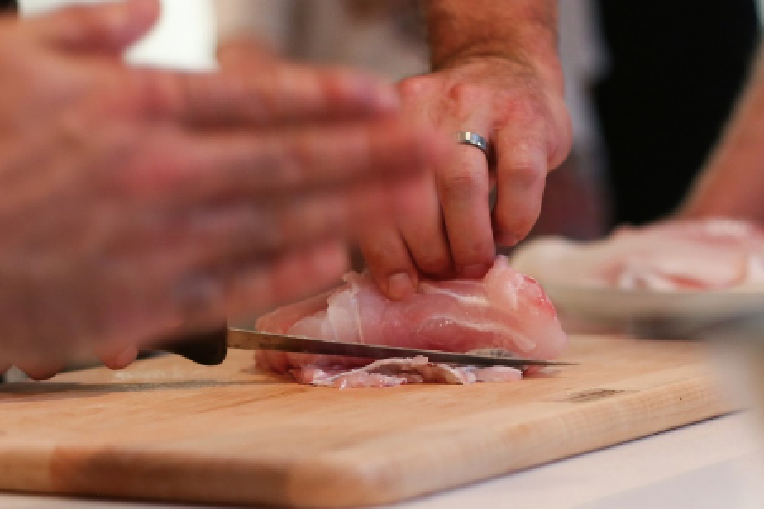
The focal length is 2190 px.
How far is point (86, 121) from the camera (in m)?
0.700
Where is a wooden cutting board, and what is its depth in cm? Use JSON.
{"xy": [321, 428], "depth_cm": 86.2}
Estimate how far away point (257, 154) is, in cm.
71.6
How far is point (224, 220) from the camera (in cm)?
72.2
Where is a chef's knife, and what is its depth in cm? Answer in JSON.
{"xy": [316, 346], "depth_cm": 99.6}
